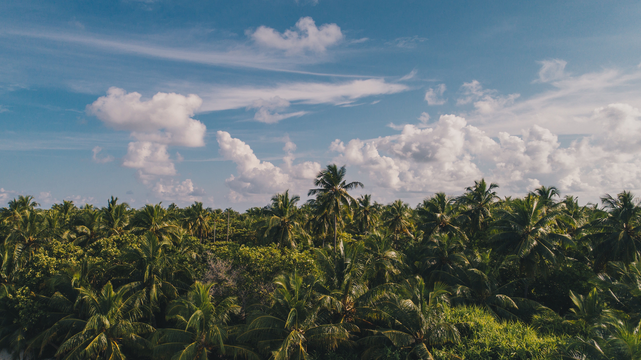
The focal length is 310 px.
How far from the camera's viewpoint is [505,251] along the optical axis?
74.1ft

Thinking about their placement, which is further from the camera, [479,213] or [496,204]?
[496,204]

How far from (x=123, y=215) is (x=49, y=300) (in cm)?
1190

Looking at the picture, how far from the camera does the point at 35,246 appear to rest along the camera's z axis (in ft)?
84.1

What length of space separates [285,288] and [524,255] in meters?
16.7

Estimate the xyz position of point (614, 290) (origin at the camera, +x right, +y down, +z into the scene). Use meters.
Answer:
(15.18, 5.70, 15.77)

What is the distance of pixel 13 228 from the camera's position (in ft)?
86.8

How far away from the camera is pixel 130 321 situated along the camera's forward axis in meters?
18.4

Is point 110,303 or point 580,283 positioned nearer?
point 110,303

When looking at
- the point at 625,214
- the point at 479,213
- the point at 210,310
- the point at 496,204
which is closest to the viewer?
the point at 210,310

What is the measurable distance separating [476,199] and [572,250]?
8169mm

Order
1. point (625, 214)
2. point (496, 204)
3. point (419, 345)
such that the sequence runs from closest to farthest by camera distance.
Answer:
point (419, 345), point (625, 214), point (496, 204)

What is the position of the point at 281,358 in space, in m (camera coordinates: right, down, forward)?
(-1.78, 8.09, 13.83)

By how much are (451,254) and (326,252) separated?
1109 cm

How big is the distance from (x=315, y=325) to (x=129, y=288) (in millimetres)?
12773

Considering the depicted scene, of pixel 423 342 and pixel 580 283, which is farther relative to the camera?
pixel 580 283

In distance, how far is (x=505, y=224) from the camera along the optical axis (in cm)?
2255

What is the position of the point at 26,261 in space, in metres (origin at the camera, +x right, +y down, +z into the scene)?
(-22.93, 6.36, 23.84)

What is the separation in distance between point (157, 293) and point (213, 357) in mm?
5678

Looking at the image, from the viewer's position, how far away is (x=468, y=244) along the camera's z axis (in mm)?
30078

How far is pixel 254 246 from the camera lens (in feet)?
95.5

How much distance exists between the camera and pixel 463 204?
30156 mm

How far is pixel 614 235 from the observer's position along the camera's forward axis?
795 inches
